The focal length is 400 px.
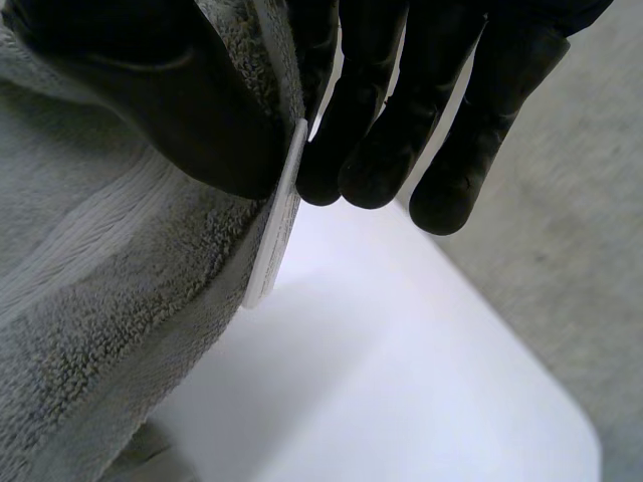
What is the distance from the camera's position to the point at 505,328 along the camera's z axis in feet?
1.949

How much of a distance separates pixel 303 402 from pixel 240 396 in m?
0.055

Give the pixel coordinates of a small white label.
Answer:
(272, 241)

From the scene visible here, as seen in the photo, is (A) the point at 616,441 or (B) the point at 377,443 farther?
(A) the point at 616,441

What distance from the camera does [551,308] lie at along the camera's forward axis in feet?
1.851

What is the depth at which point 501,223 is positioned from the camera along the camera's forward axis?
0.579m

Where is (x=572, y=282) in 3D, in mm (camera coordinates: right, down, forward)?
(351, 62, 542)

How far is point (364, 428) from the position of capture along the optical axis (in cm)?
33.2

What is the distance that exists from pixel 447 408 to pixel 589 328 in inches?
11.05

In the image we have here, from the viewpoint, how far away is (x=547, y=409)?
513mm

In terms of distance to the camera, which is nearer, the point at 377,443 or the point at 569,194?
the point at 377,443

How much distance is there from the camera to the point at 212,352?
301mm

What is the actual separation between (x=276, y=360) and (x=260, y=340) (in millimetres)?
21

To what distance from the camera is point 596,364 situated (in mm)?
544

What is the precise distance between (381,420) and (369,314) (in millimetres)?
117

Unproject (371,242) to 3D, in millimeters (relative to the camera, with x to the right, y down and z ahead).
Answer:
(72, 6, 539)

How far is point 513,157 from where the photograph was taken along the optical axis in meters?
0.551

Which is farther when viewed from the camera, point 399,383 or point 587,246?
point 587,246
